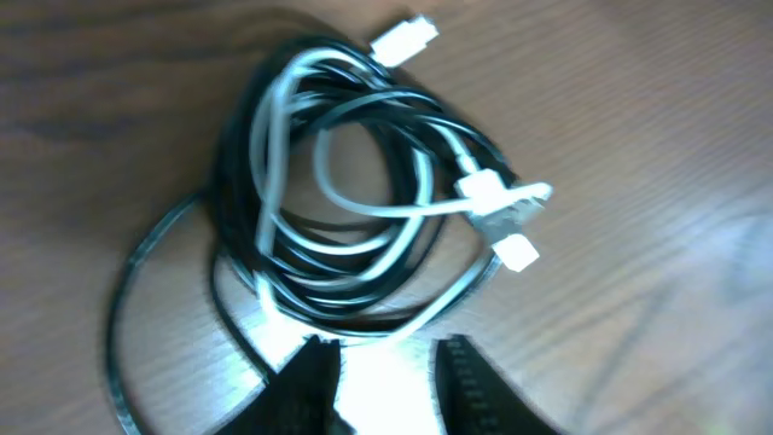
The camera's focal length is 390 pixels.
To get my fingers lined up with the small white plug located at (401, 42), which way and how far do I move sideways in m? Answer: Right by 0.006 metres.
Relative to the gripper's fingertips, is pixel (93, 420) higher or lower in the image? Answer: Lower.
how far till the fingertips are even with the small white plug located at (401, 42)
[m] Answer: ~0.097 metres.
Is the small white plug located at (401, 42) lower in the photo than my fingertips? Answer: No.
